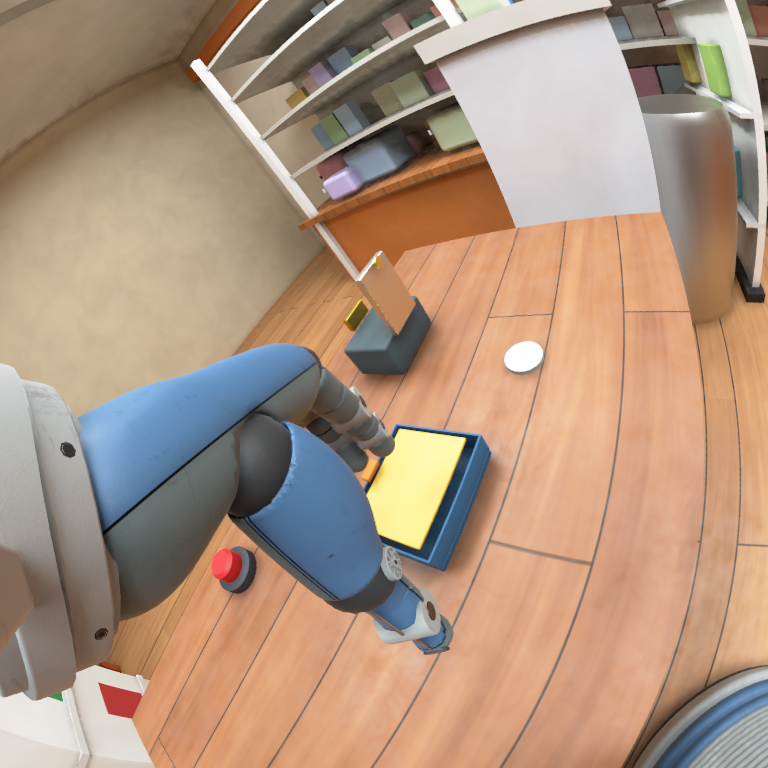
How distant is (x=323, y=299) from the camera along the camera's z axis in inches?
122.42

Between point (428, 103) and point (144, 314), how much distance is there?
2964 mm

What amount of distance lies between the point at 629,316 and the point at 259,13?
2.556m

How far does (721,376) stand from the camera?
87.0 centimetres

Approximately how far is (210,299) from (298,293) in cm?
95.5

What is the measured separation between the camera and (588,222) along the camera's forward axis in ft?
2.045

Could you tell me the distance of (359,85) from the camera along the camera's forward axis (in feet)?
6.894

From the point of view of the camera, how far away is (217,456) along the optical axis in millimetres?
90

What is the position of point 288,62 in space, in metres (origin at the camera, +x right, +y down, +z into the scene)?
(-0.669, -2.251, 1.663)

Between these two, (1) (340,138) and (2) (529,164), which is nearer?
(2) (529,164)

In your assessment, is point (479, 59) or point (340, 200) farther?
point (340, 200)

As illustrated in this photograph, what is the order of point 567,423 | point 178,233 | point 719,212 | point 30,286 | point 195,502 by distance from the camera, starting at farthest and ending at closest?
point 178,233
point 30,286
point 719,212
point 567,423
point 195,502

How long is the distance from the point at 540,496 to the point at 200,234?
387.1 cm

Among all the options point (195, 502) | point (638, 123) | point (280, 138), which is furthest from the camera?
point (280, 138)

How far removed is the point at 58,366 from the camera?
2.140m

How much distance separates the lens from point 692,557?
0.216 metres

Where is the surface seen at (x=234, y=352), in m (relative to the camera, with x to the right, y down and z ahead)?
(-1.612, -0.340, 3.547)

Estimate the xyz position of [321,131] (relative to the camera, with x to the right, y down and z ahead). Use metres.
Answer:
(-0.507, -2.048, 2.309)

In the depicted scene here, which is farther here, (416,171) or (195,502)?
(416,171)

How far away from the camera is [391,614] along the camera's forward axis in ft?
0.486

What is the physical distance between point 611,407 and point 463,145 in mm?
1983

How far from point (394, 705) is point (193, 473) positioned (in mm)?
382

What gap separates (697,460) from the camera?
26.8 cm
